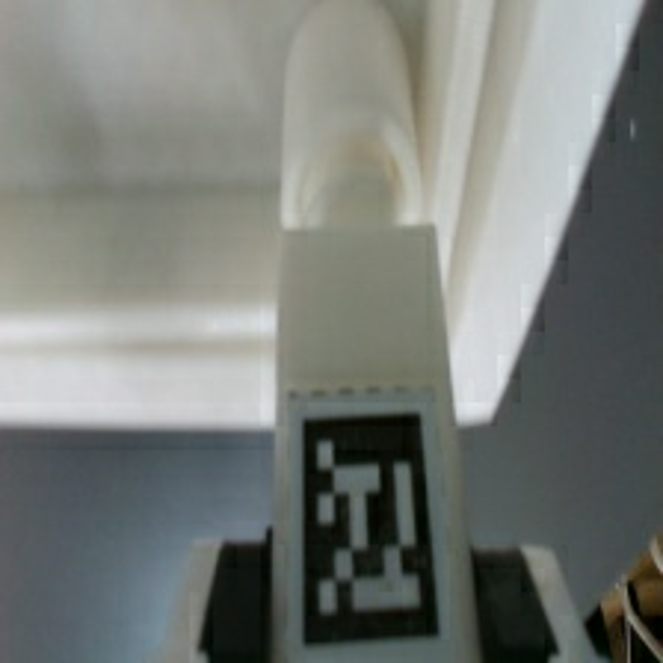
farther from lens, point (593, 427) or point (84, 102) ... Point (593, 427)
point (341, 143) / point (593, 427) distance ... 17.4cm
distance from camera to point (599, 383) ... 19.8cm
spatial distance point (451, 288) to point (84, 102) ... 10.3cm
distance camera to point (93, 353) ... 13.2cm
point (93, 353) ↔ point (498, 72) distance ... 11.3cm
closer one (point (451, 288), point (341, 143)) ... Point (341, 143)
